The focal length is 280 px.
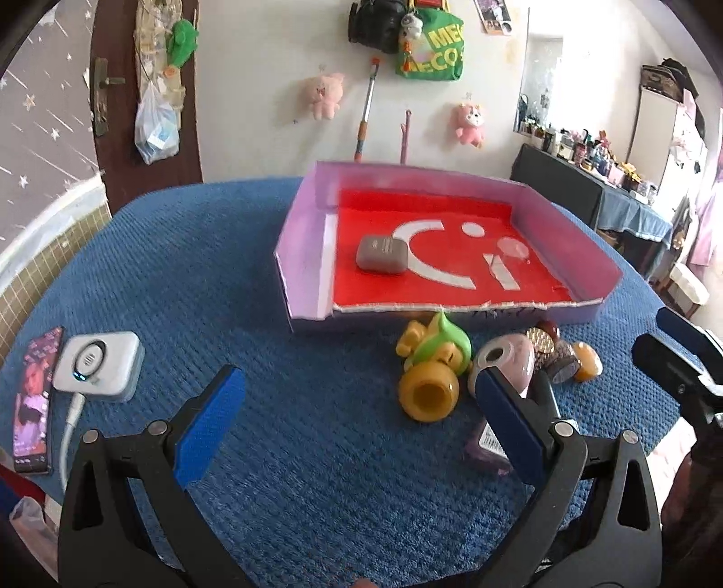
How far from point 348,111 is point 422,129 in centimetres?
39.4

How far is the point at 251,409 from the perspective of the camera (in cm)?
15.4

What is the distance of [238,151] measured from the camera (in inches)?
48.74

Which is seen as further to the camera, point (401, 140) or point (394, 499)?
point (401, 140)

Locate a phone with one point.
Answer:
(33, 398)

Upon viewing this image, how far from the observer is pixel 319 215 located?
1.147 feet

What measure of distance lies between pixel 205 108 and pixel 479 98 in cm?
144.2

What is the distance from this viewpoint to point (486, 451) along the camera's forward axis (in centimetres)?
12.2

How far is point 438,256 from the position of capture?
29.6 cm

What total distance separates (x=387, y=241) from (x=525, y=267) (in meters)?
0.173

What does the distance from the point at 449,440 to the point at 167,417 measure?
7.09 inches

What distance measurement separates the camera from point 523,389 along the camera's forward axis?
14.1cm

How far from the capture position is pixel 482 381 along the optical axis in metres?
0.102

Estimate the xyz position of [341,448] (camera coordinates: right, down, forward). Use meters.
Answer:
(-0.010, 0.090, 0.141)

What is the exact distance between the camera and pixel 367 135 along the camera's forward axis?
1259mm

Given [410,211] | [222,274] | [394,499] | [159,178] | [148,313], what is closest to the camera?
[394,499]

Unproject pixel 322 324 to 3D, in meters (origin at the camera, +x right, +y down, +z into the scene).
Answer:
(-0.024, 0.023, 0.187)

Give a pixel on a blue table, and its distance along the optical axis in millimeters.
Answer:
(190, 253), 276 millimeters

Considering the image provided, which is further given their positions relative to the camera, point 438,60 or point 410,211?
point 438,60
